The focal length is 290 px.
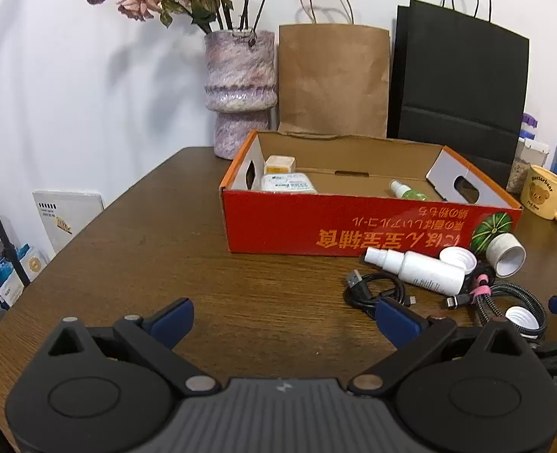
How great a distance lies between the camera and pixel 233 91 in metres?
0.437

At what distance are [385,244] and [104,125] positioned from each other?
0.749m

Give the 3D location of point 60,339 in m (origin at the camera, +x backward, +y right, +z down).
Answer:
(-0.068, -0.072, 0.037)

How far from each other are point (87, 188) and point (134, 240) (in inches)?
25.75

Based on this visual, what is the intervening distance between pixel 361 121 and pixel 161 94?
452 millimetres

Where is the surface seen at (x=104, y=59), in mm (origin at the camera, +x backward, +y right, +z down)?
(-540, -448, -427)

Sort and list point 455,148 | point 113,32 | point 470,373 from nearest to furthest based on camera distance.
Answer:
1. point 470,373
2. point 455,148
3. point 113,32

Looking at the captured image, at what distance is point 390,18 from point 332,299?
534 millimetres

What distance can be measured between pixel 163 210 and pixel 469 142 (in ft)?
1.692

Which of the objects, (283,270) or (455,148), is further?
(455,148)

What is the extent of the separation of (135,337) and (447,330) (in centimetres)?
10.1

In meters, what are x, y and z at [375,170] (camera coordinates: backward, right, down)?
(-0.459, 0.164, -0.095)

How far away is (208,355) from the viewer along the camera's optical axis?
18.5cm

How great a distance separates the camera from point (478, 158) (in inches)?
16.68

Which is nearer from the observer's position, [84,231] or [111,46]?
[84,231]

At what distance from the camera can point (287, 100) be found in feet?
1.650

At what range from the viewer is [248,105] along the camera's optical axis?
451mm

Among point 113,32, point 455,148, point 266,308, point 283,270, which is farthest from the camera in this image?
point 113,32

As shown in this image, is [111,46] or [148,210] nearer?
[148,210]

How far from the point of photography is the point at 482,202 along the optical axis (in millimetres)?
307

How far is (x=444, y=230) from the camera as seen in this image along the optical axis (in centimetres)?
25.4

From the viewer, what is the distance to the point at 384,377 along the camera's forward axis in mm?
60

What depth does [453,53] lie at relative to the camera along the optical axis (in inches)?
13.70
